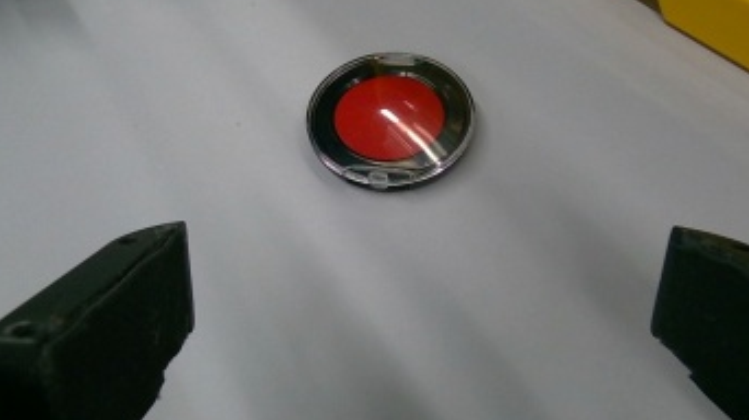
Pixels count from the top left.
Seen from the camera, the compact lies at a depth of 0.18 m.
To fit around the compact, the fingers should spread 0.06 m.
